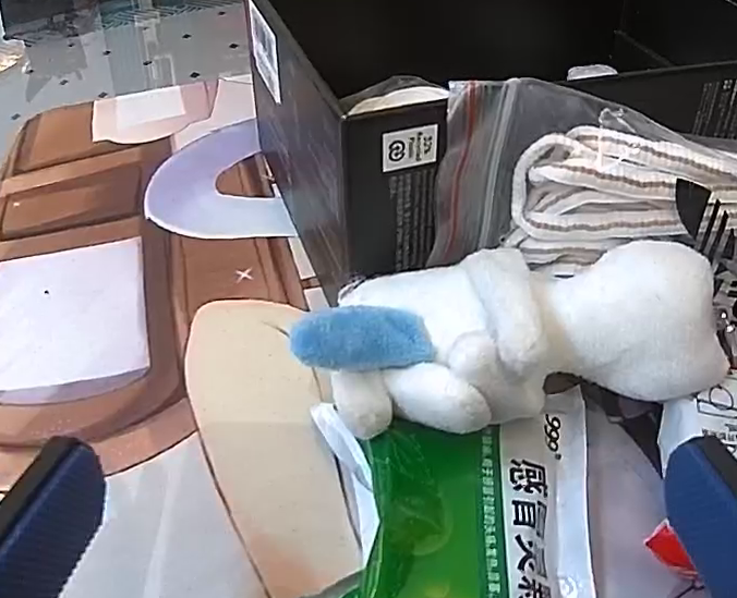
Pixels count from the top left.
What depth would a depth sensor at the camera report for pixel column 359, row 520?
15.0 cm.

Find the real distance, not the image one, between pixel column 359, row 520 and pixel column 204, row 328.
7.6 cm.

Give the depth of pixel column 604, row 516 relative to the camera.
14.7 cm.

How far does pixel column 502, row 153 sit from pixel column 604, row 516?
8.9 cm.

Compare the depth of pixel column 502, row 153 and pixel column 204, row 328. Which is farther?
Pixel column 204, row 328.

Camera distance of pixel column 464, row 108?
13.6 cm.

Estimate depth: pixel column 84, row 414.
17.1 cm.

